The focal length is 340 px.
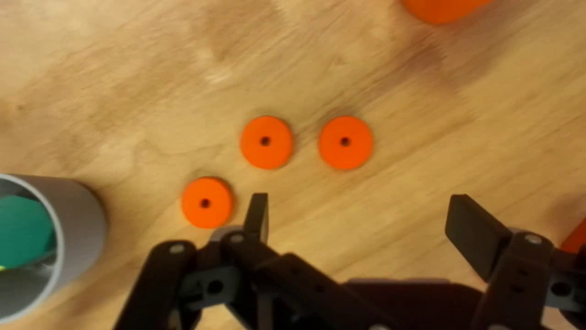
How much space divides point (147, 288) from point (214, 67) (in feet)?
0.608

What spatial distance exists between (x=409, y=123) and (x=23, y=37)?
0.287 metres

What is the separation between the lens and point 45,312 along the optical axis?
0.250 meters

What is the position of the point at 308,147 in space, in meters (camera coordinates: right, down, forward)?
(0.010, -0.014, 0.243)

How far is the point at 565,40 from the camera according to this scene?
0.776 feet

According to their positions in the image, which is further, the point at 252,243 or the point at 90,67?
the point at 90,67

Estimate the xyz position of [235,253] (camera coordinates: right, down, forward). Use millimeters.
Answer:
(-19, 28, 107)

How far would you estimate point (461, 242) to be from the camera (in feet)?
0.484

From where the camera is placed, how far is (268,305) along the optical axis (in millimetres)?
97

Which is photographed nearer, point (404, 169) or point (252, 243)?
point (252, 243)

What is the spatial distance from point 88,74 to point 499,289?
27.6 centimetres

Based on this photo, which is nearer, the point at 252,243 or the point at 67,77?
the point at 252,243

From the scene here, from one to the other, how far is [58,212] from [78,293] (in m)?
0.086

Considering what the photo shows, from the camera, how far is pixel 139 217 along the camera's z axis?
247 millimetres

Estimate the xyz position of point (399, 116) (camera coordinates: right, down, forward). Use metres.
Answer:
(0.075, -0.036, 0.241)

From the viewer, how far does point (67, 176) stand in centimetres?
24.7

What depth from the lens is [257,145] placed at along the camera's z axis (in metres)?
0.233

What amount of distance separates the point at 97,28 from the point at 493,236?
0.910ft

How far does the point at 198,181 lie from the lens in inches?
9.25

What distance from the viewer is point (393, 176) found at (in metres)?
0.242

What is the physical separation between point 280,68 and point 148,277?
18.1cm
